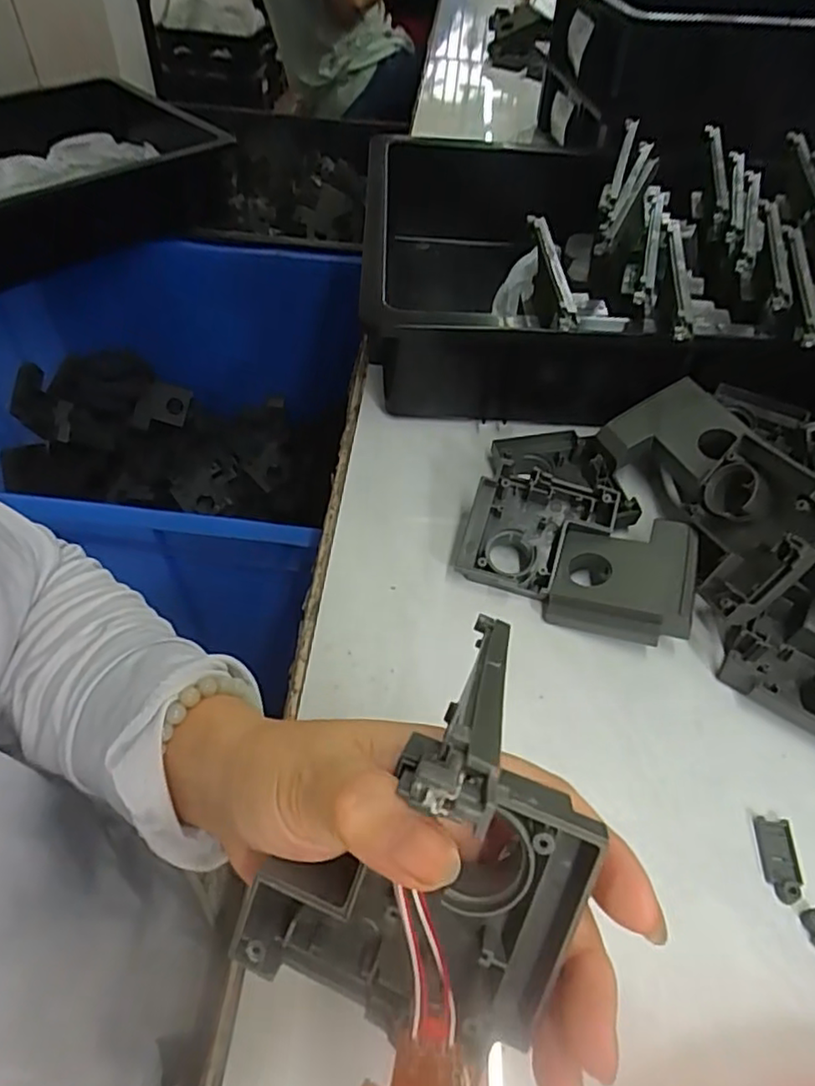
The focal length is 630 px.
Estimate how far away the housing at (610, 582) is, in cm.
36.6
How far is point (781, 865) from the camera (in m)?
0.29
